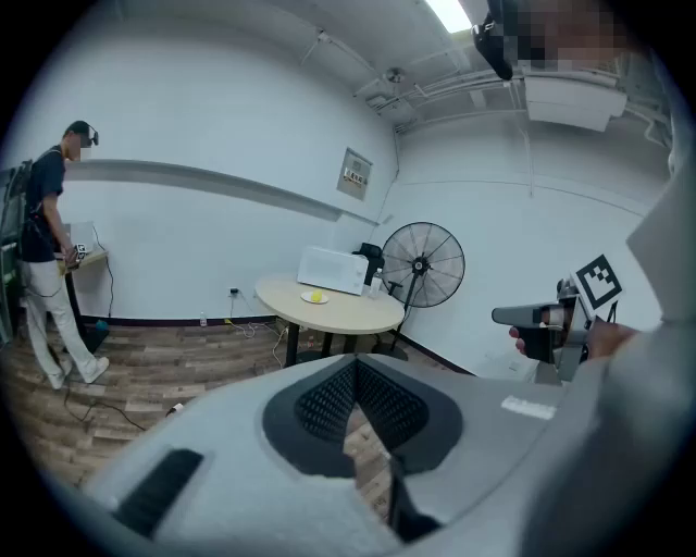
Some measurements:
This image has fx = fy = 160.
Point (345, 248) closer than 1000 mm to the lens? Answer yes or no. No.
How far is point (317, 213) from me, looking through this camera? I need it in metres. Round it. Around 1.85 m.
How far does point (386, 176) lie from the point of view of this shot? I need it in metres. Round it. Around 2.14 m.
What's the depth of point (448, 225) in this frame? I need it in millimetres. Around 1662 mm.
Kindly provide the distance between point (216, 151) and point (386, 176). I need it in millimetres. Around 2069 mm.
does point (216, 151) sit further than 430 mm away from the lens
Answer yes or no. Yes.
